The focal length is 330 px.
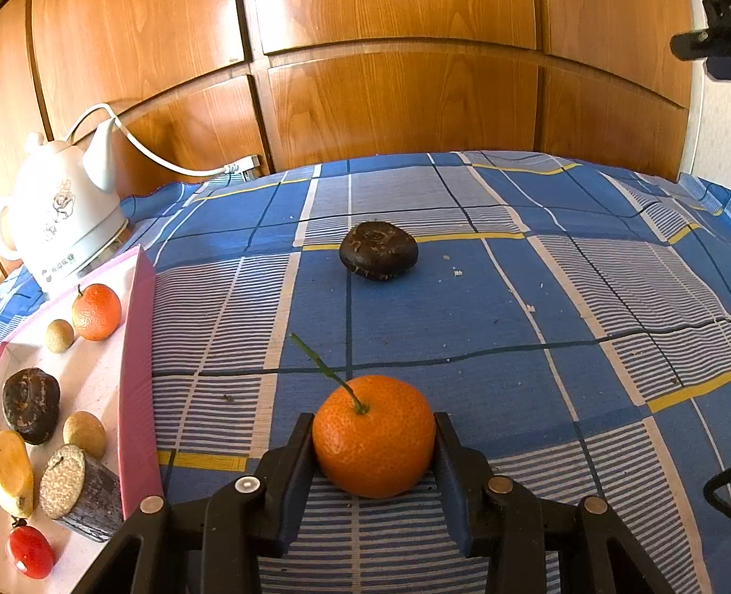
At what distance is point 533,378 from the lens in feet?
0.425

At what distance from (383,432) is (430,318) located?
87 mm

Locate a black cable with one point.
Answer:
(726, 504)

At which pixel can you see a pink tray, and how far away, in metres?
(137, 370), 0.126 metres

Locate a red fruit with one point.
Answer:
(31, 552)

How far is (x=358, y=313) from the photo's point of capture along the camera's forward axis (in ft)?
0.568

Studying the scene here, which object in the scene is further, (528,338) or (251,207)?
(251,207)

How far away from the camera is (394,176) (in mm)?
325

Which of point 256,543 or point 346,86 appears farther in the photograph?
point 346,86

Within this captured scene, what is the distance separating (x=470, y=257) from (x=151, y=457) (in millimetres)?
208

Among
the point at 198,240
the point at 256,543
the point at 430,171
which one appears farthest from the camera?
the point at 430,171

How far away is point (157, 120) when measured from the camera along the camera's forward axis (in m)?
0.345

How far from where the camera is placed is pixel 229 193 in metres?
0.354

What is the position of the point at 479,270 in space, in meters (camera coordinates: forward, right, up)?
(0.195, 0.070, 0.017)

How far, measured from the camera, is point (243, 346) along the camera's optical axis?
159mm

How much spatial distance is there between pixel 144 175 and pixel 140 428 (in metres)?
0.452

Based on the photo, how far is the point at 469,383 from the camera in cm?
13.2

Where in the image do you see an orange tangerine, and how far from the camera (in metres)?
(373, 435), 0.088 metres

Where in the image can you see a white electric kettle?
[63,218]

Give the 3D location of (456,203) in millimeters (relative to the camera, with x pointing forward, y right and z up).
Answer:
(269, 78, 82)

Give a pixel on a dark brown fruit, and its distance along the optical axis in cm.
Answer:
[378,250], 18.5 cm

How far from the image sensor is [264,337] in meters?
0.164

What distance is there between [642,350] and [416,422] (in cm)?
14.2
